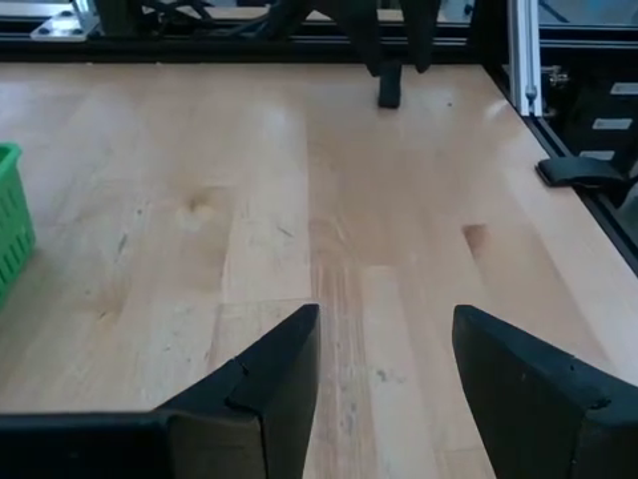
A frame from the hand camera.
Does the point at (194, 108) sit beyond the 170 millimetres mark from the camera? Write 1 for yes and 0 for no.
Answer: 1
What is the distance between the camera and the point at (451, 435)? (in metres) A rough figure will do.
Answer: I'd estimate 0.17 metres.
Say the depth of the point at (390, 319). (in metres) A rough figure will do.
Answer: Estimated at 0.21 metres.
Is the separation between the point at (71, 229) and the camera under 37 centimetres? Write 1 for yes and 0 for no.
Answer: 1
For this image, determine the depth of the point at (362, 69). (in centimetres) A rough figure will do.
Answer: 43 centimetres from the camera.
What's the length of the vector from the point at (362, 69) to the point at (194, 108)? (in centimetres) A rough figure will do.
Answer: It's about 17 centimetres.
